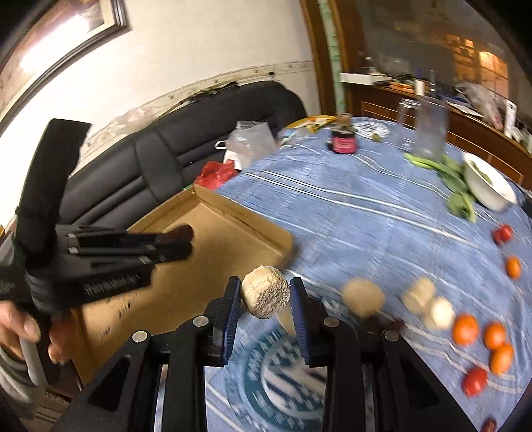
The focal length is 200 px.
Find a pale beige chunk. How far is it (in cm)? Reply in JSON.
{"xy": [264, 294], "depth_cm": 11.3}
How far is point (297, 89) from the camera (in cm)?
127.7
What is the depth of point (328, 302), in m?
0.191
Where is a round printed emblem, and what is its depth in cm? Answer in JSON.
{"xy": [283, 369], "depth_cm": 15.2}
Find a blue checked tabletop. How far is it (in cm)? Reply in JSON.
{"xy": [349, 213], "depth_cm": 27.2}
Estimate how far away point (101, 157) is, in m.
0.807
